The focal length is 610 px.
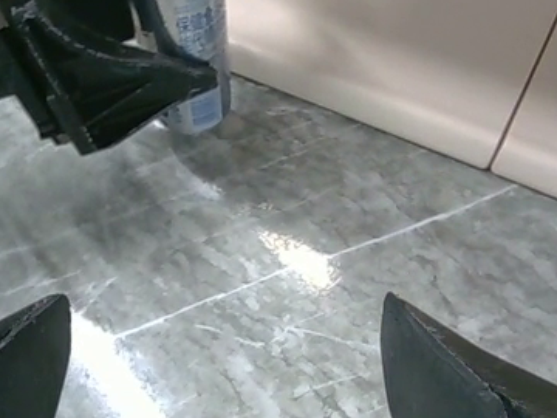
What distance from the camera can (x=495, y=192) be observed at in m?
0.391

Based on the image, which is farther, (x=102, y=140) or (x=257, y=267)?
(x=257, y=267)

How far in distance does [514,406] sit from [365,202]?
0.319 meters

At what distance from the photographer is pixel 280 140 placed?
0.420 metres

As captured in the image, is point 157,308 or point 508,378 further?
point 157,308

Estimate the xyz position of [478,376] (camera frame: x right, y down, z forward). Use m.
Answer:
(0.030, 0.026, 0.093)

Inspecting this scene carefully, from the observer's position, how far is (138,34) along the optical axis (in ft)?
1.107

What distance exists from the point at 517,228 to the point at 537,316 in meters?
0.055

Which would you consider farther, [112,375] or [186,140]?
[186,140]

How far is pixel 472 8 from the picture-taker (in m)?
0.408

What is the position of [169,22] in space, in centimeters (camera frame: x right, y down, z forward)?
(-5.6, -9.5, 31.3)

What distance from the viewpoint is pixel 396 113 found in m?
0.395

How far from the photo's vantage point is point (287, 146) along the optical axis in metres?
0.418

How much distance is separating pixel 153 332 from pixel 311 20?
23.3cm

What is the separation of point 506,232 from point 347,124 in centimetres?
12.4

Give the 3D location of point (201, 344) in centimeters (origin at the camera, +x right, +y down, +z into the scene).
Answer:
(-4.9, 8.5, 37.9)

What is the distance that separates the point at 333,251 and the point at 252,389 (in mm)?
99

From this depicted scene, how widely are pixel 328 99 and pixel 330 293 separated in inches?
5.11

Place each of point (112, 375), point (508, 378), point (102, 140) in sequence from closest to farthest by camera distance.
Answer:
1. point (508, 378)
2. point (102, 140)
3. point (112, 375)

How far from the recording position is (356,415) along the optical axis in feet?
1.164

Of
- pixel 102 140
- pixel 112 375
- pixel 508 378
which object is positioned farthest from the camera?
pixel 112 375

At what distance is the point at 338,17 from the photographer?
0.417m

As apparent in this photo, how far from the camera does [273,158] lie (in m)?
0.416
